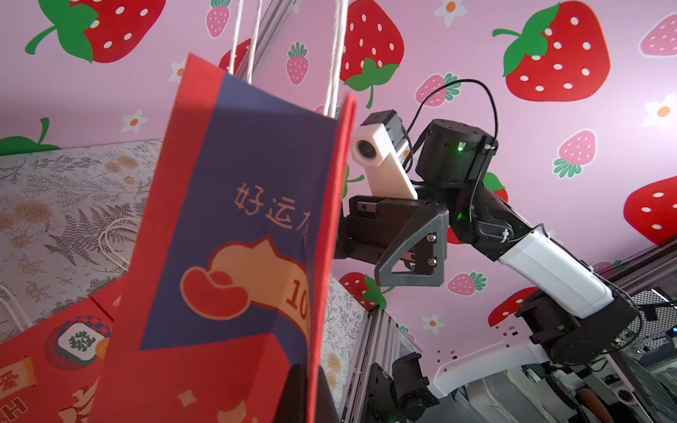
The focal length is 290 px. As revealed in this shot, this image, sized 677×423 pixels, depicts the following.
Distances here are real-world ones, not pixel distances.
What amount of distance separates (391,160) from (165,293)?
8.32 inches

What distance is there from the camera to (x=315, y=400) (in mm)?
72

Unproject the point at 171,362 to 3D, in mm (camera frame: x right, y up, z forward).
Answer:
(-70, -59, 113)

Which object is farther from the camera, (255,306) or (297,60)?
(297,60)

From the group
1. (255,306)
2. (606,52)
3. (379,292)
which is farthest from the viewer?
(379,292)

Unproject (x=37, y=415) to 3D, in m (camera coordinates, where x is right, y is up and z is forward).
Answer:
(-0.314, -0.198, 0.269)

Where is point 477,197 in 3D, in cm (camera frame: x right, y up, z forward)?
(15.1, 1.4, 33.0)

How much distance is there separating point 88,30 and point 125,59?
7.8cm

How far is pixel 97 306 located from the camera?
37.2 cm

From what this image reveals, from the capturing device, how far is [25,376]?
0.281m

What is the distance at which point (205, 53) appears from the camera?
2.063 ft

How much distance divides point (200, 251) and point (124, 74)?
0.570 meters

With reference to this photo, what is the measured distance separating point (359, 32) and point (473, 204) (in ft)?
1.750

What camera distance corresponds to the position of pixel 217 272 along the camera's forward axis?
11.5cm

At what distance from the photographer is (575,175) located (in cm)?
64.3

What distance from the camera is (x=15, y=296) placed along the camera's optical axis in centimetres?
32.0

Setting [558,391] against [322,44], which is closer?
[322,44]

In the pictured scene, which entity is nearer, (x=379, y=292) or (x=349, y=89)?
(x=349, y=89)

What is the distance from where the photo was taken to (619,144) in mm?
609

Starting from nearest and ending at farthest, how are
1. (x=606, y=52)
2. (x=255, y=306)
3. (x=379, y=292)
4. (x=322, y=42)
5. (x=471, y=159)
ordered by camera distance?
1. (x=255, y=306)
2. (x=471, y=159)
3. (x=606, y=52)
4. (x=322, y=42)
5. (x=379, y=292)

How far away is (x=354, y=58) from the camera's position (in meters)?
0.700

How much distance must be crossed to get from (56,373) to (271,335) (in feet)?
1.206

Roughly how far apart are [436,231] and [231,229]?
0.194 metres
